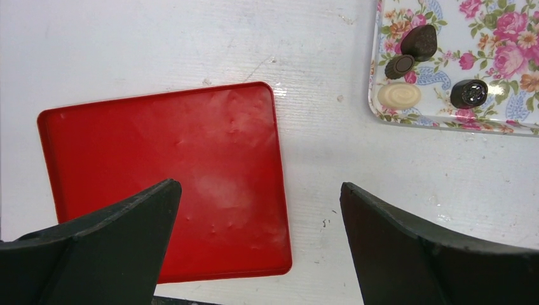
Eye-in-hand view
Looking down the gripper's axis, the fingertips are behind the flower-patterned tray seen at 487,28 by 17.8 centimeters.
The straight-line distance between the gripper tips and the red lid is 16.1 centimeters.
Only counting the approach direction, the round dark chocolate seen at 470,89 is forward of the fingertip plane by 12.8 centimeters.
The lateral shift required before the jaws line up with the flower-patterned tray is 21.2 centimeters right.
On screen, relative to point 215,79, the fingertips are lower.
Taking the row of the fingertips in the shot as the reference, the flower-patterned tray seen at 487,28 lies above it.
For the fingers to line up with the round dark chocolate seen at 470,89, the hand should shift 19.2 centimeters right.
